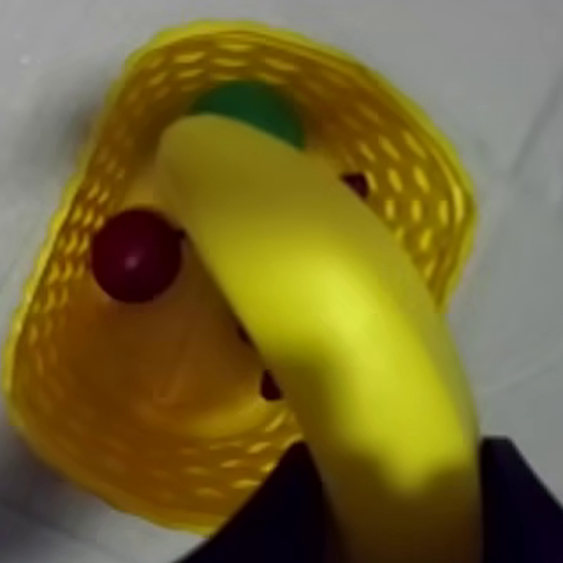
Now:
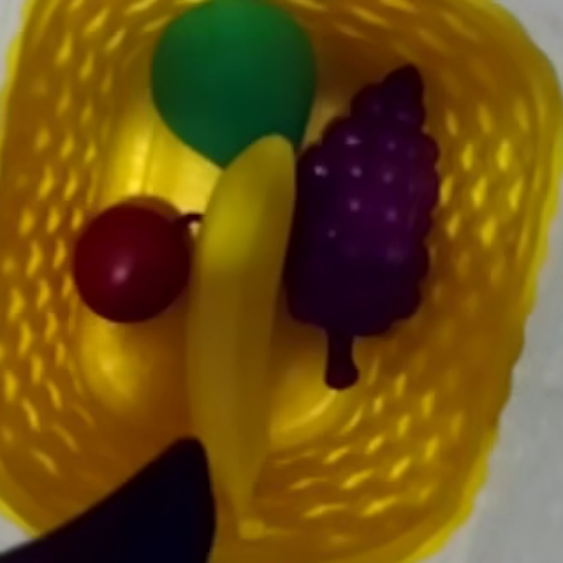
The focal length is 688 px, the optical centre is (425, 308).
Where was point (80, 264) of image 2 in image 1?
[95, 252]
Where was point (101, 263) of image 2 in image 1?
[117, 252]
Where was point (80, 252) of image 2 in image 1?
[96, 244]
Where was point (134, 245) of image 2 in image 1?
[145, 244]
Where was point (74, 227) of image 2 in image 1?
[96, 226]
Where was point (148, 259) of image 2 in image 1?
[150, 264]
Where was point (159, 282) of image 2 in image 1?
[154, 283]
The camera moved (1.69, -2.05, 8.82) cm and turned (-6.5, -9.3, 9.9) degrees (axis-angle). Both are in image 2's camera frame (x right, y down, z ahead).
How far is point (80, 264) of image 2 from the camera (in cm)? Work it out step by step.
In image 1: (95, 252)
Lens distortion: too large to triangulate
Estimated depth ≈ 23.6 cm
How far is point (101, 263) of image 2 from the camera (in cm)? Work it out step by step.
In image 1: (117, 252)
Lens distortion: too large to triangulate
Estimated depth ≈ 23.5 cm
